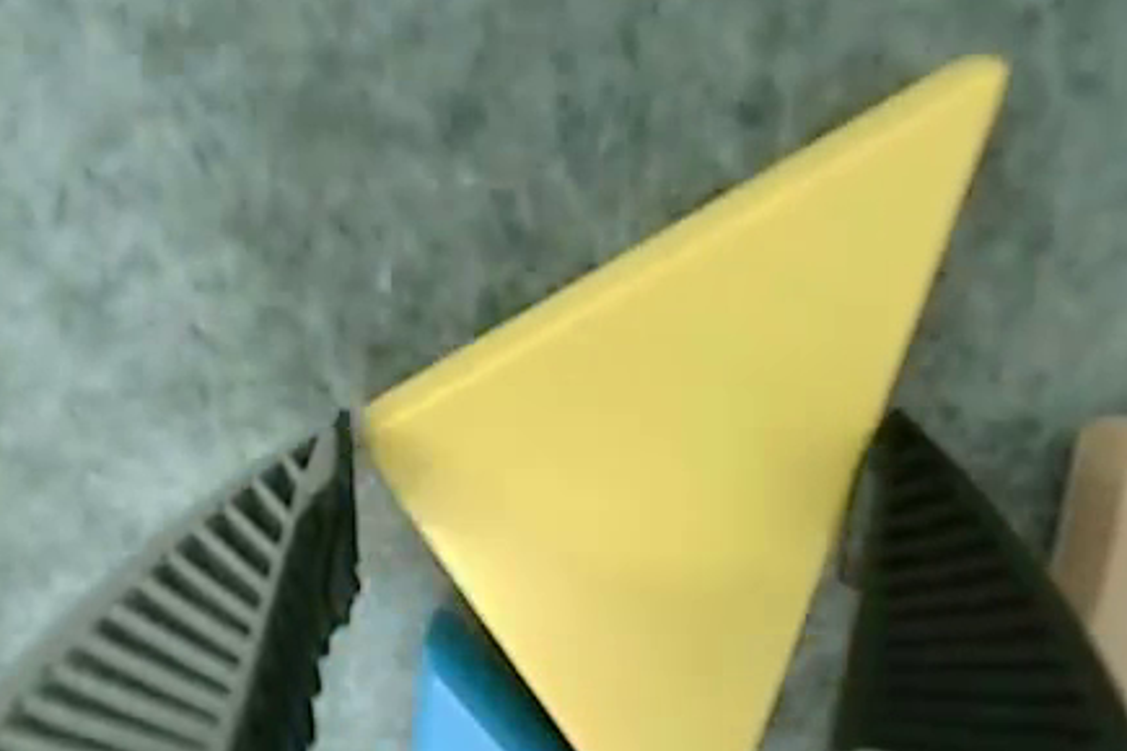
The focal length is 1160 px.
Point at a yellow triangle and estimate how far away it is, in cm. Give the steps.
Position in the image: (620, 470)
Opposite edges: (478, 342), (849, 481)
Size in pixels = sqrt((849 - 478)**2 + (481 - 342)**2) = 396 px
Real size ~ 4.0 cm
Distance = focal length * real size / size in pixels = 1160 * 4.0 / 396 = 11.7 cm
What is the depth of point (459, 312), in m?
0.129
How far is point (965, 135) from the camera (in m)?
0.112
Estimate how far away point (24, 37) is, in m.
0.119
